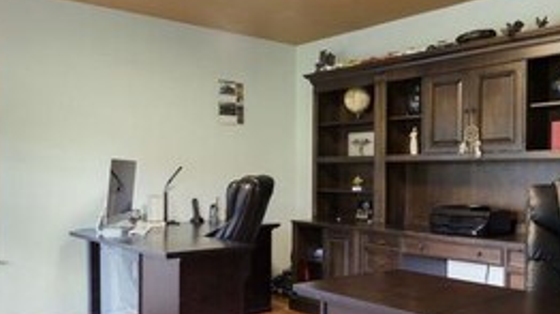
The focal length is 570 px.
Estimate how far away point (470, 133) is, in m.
4.031
